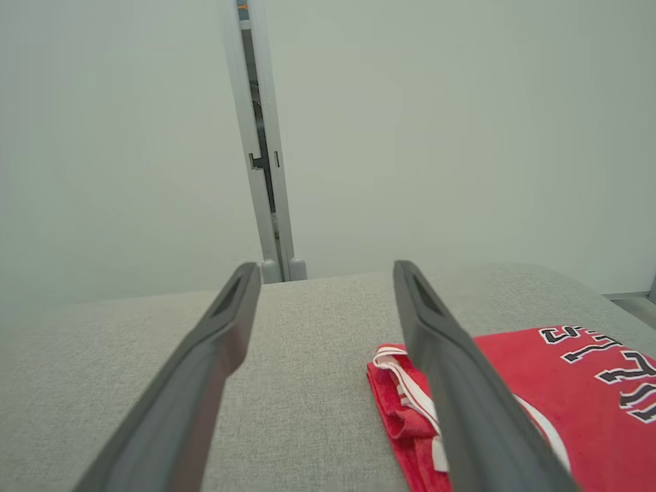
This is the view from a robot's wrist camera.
**Is it the case that pixel (22, 275) is closer to the camera than pixel (591, 301)?**
no

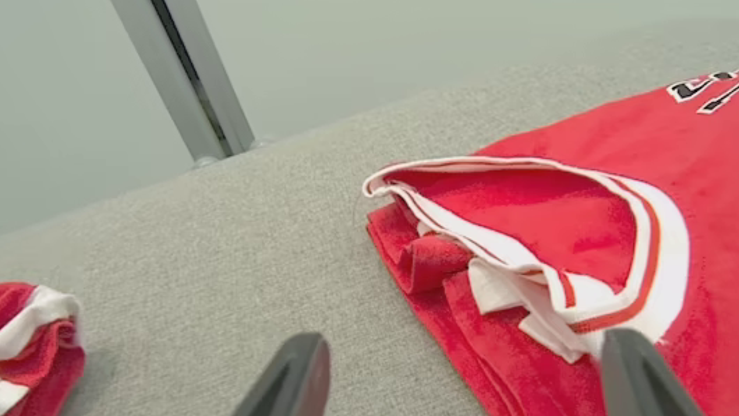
**Is it the case that pixel (251, 182) is closer to the camera than pixel (632, 197)?**
no

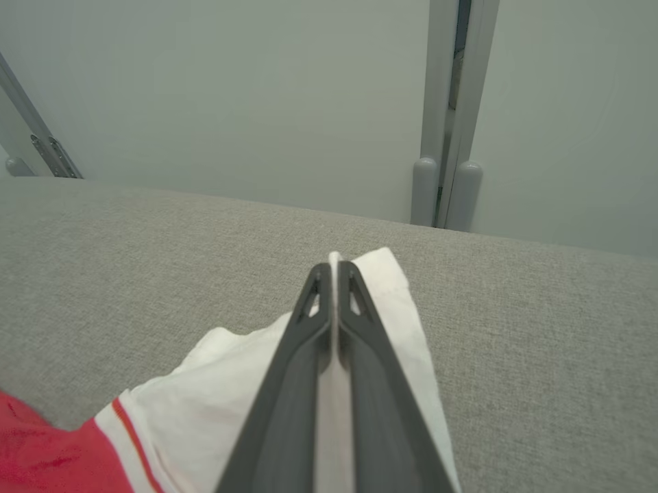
**Is it the case that pixel (611, 270) is closer to the camera than pixel (11, 148)?**
yes

